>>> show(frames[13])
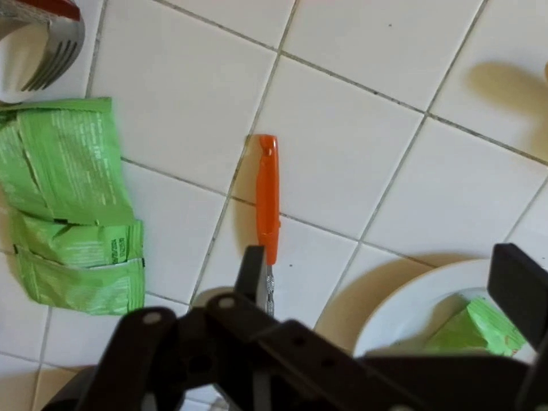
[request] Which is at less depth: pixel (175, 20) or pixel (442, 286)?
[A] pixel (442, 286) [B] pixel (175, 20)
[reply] [B] pixel (175, 20)
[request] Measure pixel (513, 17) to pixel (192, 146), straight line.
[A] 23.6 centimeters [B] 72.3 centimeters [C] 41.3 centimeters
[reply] [A] 23.6 centimeters
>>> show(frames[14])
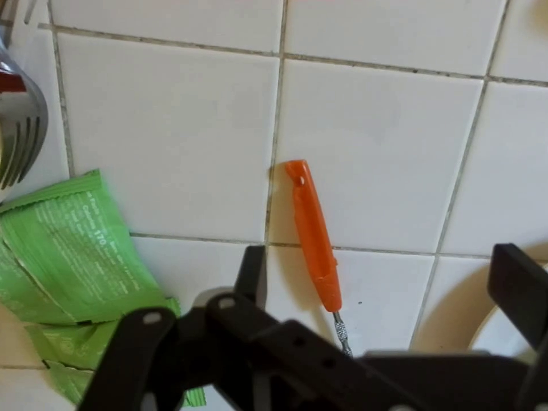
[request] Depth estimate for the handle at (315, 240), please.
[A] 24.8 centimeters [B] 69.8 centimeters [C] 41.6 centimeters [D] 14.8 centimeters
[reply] [A] 24.8 centimeters
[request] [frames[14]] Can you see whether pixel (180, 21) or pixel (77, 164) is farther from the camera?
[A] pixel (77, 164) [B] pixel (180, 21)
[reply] [A] pixel (77, 164)
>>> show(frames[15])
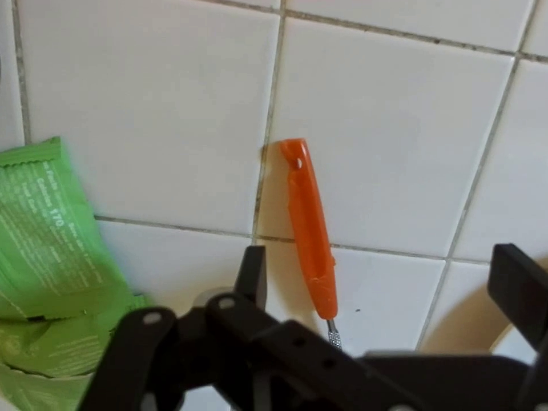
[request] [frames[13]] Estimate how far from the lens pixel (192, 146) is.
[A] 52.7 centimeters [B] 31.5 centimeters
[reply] [B] 31.5 centimeters
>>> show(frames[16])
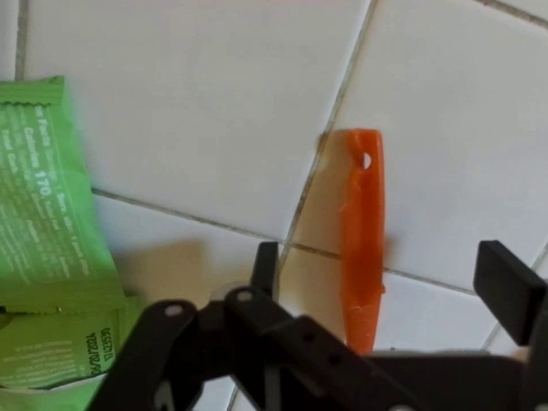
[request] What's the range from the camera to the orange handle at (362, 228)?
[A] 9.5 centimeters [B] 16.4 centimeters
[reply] [B] 16.4 centimeters
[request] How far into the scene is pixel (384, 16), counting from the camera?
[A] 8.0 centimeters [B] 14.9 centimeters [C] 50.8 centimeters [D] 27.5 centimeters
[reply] [B] 14.9 centimeters
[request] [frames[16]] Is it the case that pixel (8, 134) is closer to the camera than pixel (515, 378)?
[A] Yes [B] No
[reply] [B] No
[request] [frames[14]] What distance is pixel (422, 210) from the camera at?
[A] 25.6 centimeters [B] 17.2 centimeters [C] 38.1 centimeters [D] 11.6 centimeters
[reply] [A] 25.6 centimeters
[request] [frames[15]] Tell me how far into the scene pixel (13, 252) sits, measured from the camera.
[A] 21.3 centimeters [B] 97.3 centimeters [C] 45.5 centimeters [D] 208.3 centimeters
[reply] [A] 21.3 centimeters
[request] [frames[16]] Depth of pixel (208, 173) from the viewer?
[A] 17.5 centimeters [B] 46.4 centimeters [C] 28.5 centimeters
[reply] [A] 17.5 centimeters
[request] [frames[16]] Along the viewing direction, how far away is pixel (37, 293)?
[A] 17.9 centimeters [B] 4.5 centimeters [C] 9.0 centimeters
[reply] [A] 17.9 centimeters
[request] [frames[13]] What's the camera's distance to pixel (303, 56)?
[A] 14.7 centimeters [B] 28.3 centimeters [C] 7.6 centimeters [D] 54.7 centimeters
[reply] [B] 28.3 centimeters
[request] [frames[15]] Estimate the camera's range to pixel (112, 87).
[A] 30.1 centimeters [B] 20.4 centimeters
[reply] [B] 20.4 centimeters
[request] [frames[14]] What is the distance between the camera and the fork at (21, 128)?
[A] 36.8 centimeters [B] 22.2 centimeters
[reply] [B] 22.2 centimeters
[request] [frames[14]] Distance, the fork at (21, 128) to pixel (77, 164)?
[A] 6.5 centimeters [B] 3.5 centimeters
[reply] [B] 3.5 centimeters
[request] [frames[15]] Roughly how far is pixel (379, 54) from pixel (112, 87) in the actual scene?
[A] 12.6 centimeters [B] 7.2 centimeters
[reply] [A] 12.6 centimeters
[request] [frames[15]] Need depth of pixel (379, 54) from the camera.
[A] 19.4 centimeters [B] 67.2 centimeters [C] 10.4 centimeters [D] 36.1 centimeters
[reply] [A] 19.4 centimeters
